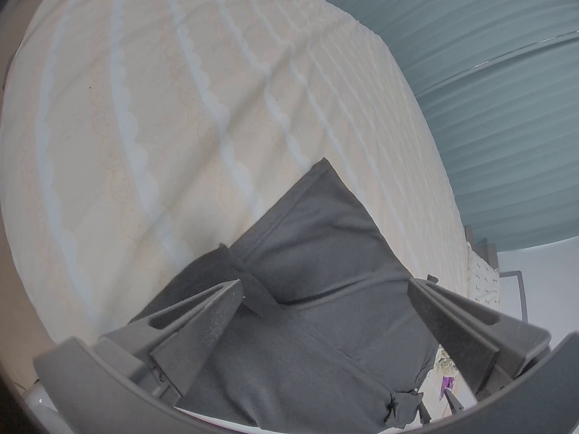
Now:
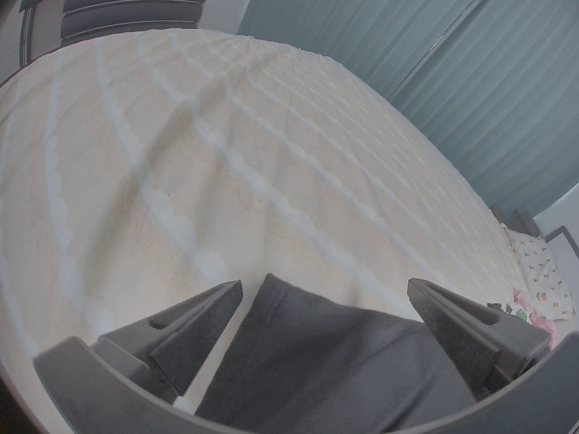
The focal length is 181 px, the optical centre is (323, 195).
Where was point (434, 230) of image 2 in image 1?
[409, 199]
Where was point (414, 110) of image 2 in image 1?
[433, 115]
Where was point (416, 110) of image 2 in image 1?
[435, 115]
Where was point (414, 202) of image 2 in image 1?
[402, 175]
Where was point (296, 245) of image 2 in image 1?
[333, 156]
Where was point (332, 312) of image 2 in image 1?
[344, 195]
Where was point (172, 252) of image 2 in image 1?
[276, 130]
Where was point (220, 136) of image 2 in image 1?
[303, 78]
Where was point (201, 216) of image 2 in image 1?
[292, 119]
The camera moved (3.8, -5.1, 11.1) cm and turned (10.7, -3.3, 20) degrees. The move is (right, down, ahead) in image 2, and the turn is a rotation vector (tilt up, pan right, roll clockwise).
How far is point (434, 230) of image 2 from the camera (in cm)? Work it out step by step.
Match in image 1: (409, 199)
Lens distortion: too large to triangulate
Estimated depth ~ 28.5 cm
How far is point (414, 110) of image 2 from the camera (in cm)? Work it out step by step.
Match in image 1: (433, 115)
Lens distortion: too large to triangulate
Estimated depth ~ 121.9 cm
